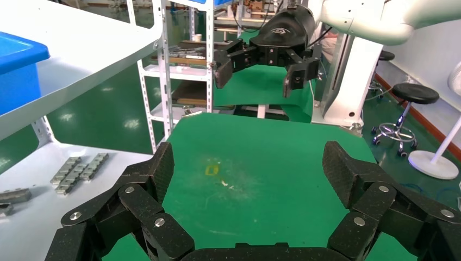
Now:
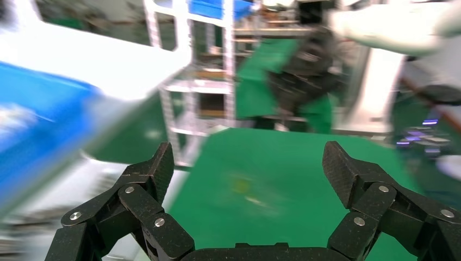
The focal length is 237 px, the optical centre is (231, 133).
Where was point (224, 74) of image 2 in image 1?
[203, 61]
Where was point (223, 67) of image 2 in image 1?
[203, 54]
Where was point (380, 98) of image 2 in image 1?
[357, 93]
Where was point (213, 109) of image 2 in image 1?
[191, 97]
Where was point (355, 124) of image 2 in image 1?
[333, 118]
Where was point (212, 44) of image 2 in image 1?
[194, 31]
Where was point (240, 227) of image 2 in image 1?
[213, 211]
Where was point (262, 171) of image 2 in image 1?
[239, 156]
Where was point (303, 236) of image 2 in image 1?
[277, 221]
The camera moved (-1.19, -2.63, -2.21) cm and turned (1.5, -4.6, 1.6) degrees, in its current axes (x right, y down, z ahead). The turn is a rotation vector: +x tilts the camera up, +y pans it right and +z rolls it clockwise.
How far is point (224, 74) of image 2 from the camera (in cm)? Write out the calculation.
Same point in image 1: (203, 61)
Lens distortion: small
With the camera's turn undone = (203, 61) rotated by (-1.5, 4.6, -1.6) degrees = (220, 69)
Shift in y = 69 - 74 = -5 px, too small to triangulate
Estimated depth ≈ 152.1 cm
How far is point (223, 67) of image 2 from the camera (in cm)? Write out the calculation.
Same point in image 1: (203, 54)
Lens distortion: small
With the camera's turn undone = (203, 54) rotated by (-1.5, 4.6, -1.6) degrees = (220, 62)
Shift in y = 62 - 67 = -5 px, too small to triangulate
Estimated depth ≈ 157.4 cm
